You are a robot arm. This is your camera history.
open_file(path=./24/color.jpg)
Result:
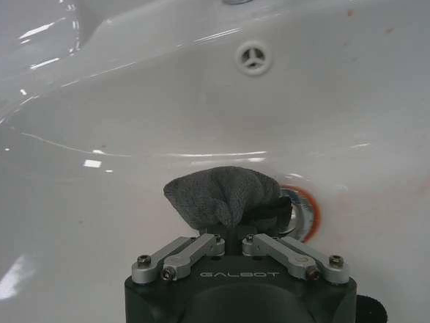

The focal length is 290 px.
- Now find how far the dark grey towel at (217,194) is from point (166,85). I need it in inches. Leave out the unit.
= 4.2
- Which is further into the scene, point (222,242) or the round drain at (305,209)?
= round drain at (305,209)
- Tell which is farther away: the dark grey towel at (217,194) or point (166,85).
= point (166,85)
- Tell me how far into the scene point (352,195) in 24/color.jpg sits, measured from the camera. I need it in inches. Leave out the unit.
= 9.2
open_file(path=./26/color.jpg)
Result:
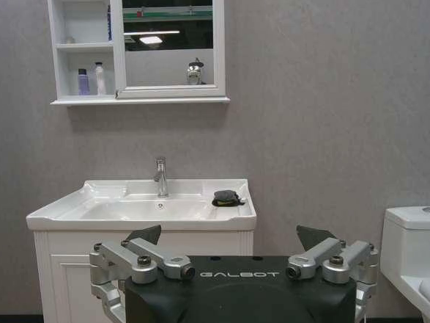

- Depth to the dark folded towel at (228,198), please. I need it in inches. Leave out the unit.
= 46.8
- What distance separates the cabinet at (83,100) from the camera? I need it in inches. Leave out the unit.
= 49.3
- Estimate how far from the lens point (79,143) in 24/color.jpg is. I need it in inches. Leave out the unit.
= 11.4
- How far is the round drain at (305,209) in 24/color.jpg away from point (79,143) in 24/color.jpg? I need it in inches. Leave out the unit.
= 8.9
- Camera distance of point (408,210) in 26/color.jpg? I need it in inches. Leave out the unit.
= 51.8
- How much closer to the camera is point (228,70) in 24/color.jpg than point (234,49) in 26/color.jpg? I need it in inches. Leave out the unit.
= 42.1
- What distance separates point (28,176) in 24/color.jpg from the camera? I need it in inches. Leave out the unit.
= 11.3
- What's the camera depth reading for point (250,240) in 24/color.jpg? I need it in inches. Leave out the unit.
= 6.3
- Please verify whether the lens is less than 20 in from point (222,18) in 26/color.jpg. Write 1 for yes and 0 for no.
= 0
